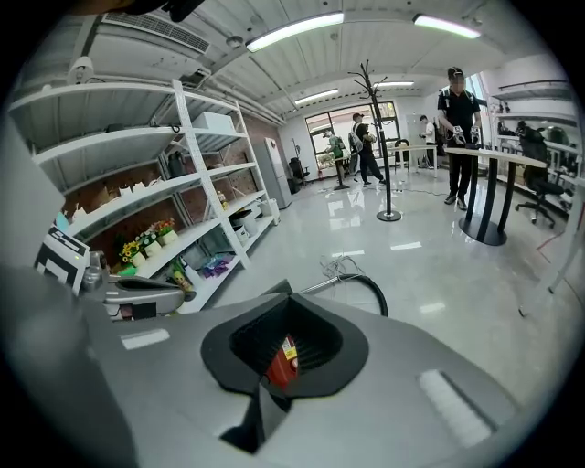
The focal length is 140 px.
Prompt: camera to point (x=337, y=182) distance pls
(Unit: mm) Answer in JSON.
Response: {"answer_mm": 3919}

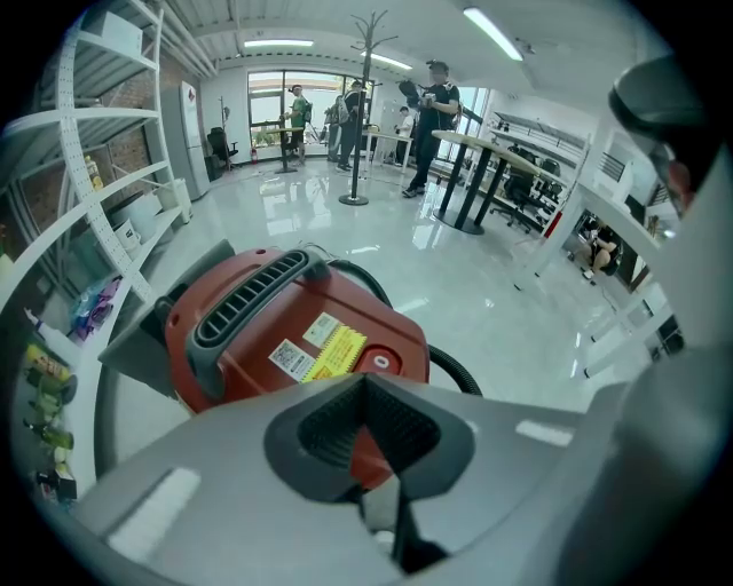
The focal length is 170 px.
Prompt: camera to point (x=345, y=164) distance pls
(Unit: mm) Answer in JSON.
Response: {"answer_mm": 2632}

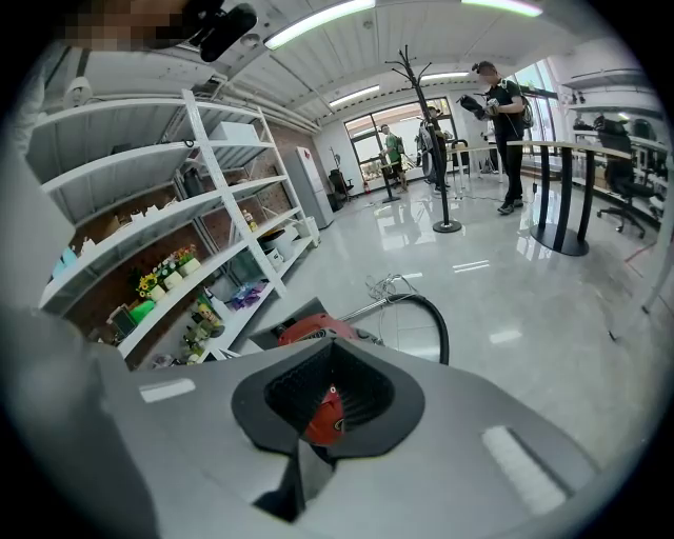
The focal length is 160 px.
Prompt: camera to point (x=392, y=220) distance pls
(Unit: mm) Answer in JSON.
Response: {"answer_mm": 1994}

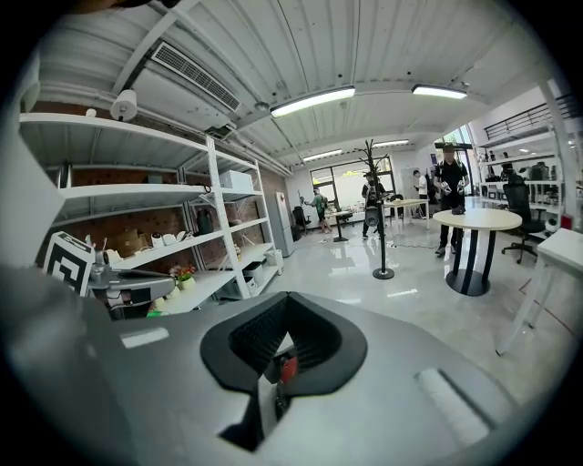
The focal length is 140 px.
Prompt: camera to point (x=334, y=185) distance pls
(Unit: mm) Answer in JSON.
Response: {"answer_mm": 4731}

